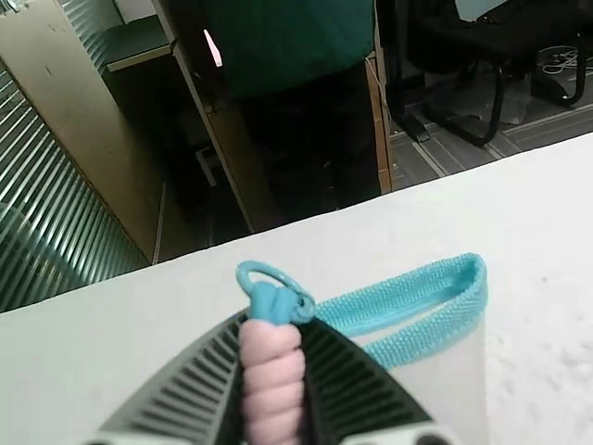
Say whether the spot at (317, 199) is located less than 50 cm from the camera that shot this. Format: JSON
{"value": false}
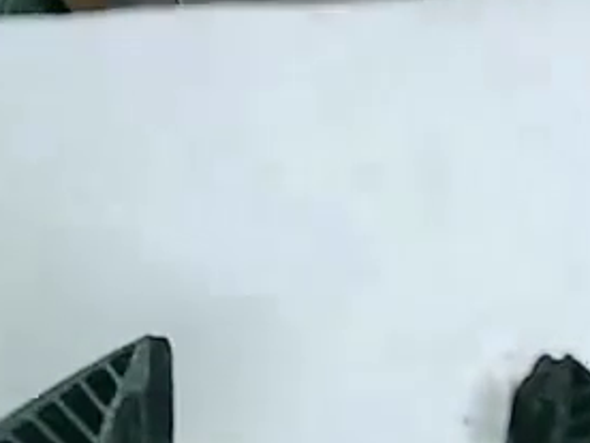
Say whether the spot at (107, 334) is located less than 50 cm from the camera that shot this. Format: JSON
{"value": true}
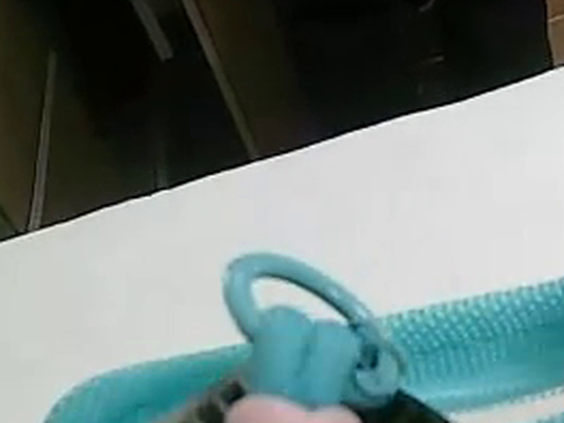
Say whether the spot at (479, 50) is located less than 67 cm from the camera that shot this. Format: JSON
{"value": false}
